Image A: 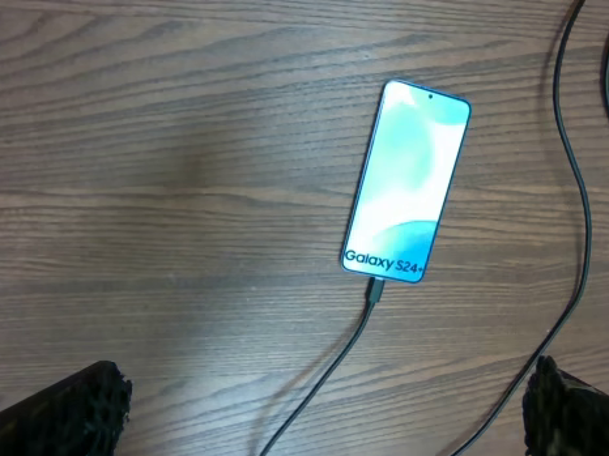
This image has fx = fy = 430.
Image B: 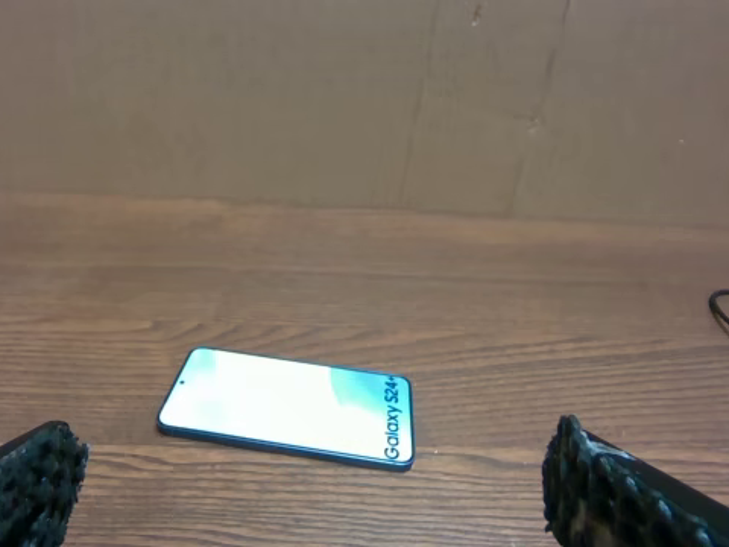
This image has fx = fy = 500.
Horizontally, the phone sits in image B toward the left.
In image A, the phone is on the right.
